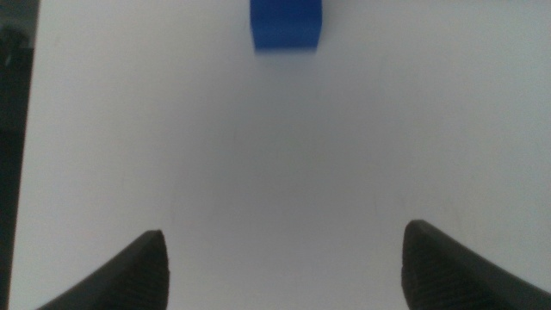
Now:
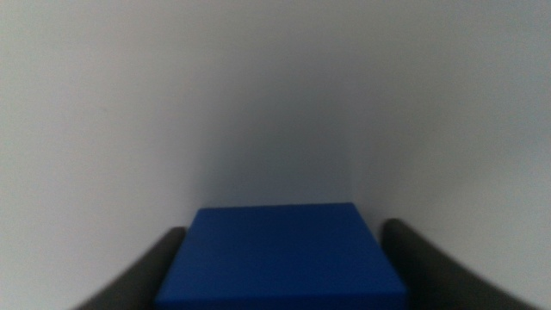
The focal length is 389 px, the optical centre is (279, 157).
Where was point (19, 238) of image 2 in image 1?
[171, 23]
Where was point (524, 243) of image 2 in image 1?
[391, 27]
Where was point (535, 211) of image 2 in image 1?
[394, 12]
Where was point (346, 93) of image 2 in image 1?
out of view
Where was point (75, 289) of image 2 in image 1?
[191, 47]
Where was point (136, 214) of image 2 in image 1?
[221, 13]
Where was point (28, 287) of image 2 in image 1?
[171, 46]
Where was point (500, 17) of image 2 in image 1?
out of view
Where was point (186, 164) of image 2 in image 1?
out of view
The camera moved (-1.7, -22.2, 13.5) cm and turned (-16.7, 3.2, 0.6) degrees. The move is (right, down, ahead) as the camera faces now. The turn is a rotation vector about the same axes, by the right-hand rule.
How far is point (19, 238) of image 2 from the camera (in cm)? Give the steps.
Same point in image 1: (171, 23)
Lens distortion: small
With the camera's turn undone = (171, 23) rotated by (16.7, -3.2, -0.6) degrees = (125, -125)
Shift in y = -125 - 238 = -363 px
Pixels from centre = -125 - 157 = -282 px
Depth = (focal length * move down - pixels from centre * move ahead) / shift = (389 * (-22.2) - (-282) * 13.5) / (-363) = (-8635.8 - (-3807)) / (-363) = -4828.8 / (-363) = 13.3 cm
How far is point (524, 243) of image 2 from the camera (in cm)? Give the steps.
Same point in image 1: (391, 27)
Lens distortion: small
With the camera's turn undone = (391, 27) rotated by (16.7, -3.2, -0.6) degrees = (381, -115)
Shift in y = -115 - 243 = -358 px
Pixels from centre = -115 - 157 = -272 px
Depth = (focal length * move down - pixels from centre * move ahead) / shift = (389 * (-22.2) - (-272) * 13.5) / (-358) = (-8635.8 - (-3672)) / (-358) = -4963.8 / (-358) = 13.9 cm
